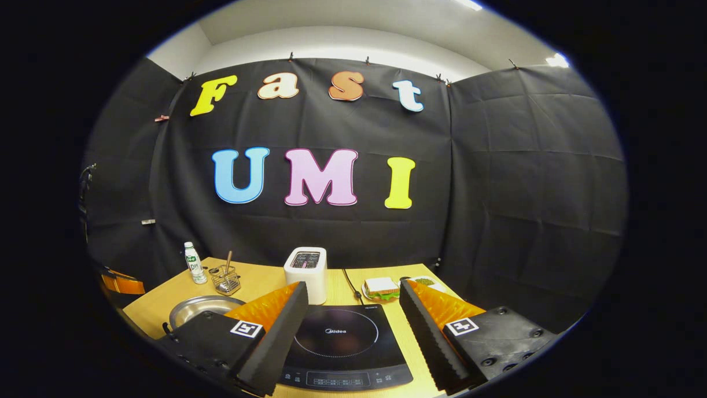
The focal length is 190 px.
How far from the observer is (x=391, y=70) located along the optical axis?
0.958 m

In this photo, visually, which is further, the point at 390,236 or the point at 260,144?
the point at 390,236

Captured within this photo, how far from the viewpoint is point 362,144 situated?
942mm

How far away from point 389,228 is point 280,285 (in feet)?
2.118

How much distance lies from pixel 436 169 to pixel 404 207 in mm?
338

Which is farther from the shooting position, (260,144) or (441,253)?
(441,253)

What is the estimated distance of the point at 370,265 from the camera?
996 millimetres

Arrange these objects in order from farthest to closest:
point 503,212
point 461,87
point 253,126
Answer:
1. point 461,87
2. point 253,126
3. point 503,212

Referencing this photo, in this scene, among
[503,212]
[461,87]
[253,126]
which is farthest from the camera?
[461,87]

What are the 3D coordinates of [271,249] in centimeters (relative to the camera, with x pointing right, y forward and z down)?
(-44.1, 89.6, 30.6)

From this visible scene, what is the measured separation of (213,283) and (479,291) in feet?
4.436

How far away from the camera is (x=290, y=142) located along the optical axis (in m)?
0.876

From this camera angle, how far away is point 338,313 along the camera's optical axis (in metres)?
0.425

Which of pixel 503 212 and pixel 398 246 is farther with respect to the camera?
pixel 398 246

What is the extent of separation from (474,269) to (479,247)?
154 millimetres

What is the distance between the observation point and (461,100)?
947mm

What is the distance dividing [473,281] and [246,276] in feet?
3.850

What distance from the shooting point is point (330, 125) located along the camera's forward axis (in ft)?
2.965

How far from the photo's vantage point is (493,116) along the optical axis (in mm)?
745

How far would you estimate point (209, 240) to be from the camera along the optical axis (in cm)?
78.6

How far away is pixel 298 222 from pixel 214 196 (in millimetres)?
502

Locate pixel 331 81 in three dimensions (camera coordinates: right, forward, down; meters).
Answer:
(-0.129, 0.884, -0.777)

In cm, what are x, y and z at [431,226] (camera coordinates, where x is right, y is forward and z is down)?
(47.1, 104.9, 18.7)
